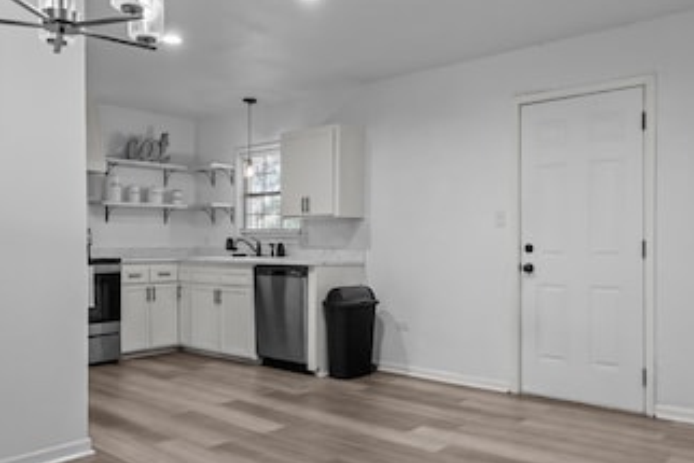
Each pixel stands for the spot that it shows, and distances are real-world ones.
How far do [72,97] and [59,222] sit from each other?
2.04 feet

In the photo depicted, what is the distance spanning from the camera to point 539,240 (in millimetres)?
4482

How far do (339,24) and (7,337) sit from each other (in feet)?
8.97

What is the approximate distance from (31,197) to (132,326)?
10.5 ft

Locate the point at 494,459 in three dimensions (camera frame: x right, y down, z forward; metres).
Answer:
(0.75, 1.17, 3.13)

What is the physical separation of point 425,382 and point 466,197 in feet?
4.94

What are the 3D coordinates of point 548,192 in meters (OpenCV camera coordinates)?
(1.42, -0.26, 4.46)

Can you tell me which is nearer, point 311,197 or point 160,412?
point 160,412

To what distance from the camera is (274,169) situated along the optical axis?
21.7 ft

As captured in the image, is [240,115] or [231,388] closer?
[231,388]

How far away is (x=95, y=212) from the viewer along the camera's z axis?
6.36m

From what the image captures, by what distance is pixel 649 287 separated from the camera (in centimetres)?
400

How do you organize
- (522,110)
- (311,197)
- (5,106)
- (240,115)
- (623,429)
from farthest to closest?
(240,115), (311,197), (522,110), (623,429), (5,106)

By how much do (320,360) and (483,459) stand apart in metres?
2.28

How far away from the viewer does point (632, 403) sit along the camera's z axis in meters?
4.02

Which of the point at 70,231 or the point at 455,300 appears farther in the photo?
the point at 455,300

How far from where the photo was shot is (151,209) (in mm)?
6873

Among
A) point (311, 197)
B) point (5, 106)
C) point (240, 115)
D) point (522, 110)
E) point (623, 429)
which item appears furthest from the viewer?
point (240, 115)

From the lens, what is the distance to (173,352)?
6378mm

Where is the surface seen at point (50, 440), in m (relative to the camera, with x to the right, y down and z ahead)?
(-1.46, 1.03, 3.00)

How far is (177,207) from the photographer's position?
22.8ft

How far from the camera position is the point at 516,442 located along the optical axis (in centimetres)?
341

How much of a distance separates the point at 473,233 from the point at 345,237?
1.37m
